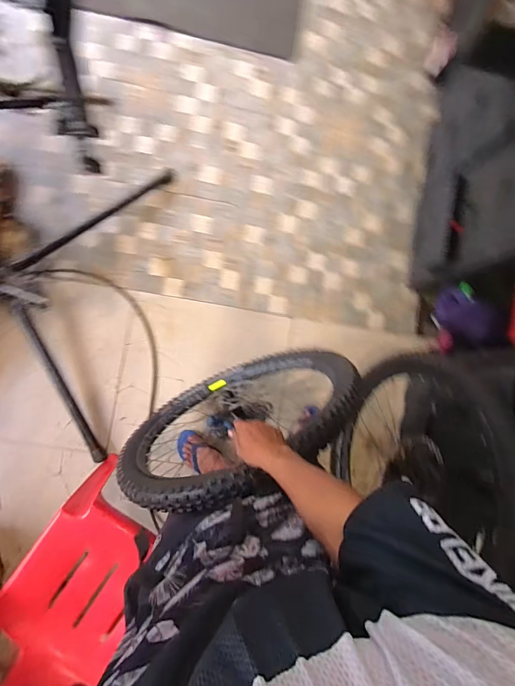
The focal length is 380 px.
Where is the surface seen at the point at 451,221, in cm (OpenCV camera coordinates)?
(66.3, -41.4, 130.2)

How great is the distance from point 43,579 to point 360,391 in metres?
1.048

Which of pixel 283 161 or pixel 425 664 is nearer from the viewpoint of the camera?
pixel 425 664

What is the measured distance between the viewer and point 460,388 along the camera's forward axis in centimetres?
99.6

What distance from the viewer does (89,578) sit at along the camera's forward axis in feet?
3.128

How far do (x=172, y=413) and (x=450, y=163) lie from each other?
1.344m

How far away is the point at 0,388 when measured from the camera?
1.416 metres

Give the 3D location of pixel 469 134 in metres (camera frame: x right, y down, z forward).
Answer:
(0.720, -0.711, 1.298)

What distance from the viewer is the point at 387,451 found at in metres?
1.367

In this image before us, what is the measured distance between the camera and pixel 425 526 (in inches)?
13.57

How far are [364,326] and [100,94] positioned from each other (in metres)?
1.310

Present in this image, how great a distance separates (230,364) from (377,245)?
0.742 meters

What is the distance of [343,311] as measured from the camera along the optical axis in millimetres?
1529

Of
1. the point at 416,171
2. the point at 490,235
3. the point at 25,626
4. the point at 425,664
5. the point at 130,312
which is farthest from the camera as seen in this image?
the point at 416,171

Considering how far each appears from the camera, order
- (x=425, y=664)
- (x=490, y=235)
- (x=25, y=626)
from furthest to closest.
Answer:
(x=490, y=235)
(x=25, y=626)
(x=425, y=664)

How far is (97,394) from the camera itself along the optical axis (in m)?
1.351

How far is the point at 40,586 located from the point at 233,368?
32.20 inches

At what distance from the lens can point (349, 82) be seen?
61.51 inches

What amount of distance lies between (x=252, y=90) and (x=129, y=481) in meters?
1.520

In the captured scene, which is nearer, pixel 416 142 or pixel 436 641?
pixel 436 641

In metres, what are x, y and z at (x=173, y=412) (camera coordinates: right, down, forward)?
(-0.275, 0.227, 1.251)

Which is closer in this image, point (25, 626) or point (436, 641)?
point (436, 641)

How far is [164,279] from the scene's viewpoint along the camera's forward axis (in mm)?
1427
